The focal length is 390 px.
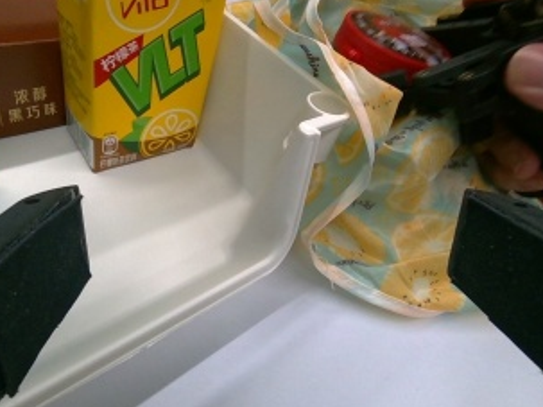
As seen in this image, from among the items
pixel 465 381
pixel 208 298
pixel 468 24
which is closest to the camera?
pixel 208 298

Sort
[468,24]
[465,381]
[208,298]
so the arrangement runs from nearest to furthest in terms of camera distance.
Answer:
[208,298] < [465,381] < [468,24]

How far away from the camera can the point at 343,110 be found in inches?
6.24

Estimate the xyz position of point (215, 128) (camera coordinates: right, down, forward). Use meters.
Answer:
(-0.032, -0.043, 0.221)

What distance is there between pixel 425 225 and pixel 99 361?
16.8cm

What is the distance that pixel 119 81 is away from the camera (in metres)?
0.171

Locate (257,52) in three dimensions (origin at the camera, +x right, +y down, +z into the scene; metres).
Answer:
(-0.007, -0.071, 0.183)

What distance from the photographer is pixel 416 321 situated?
7.91 inches

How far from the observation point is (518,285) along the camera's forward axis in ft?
0.257

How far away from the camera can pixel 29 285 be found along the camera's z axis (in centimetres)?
6.2

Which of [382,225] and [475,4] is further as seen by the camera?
[475,4]

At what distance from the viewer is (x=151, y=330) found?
13.3 cm

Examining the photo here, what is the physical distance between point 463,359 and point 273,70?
0.543 feet

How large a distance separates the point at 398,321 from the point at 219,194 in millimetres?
114

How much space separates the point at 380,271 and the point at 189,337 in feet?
0.314

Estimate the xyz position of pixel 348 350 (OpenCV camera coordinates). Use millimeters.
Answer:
(35, 67, 179)

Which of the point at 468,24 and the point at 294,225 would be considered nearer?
the point at 294,225

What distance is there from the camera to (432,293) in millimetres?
195

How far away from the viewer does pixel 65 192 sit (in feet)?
0.246

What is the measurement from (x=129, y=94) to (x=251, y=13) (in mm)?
72

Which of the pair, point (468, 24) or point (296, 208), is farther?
point (468, 24)

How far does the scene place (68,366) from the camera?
11.8 centimetres

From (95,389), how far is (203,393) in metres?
0.039
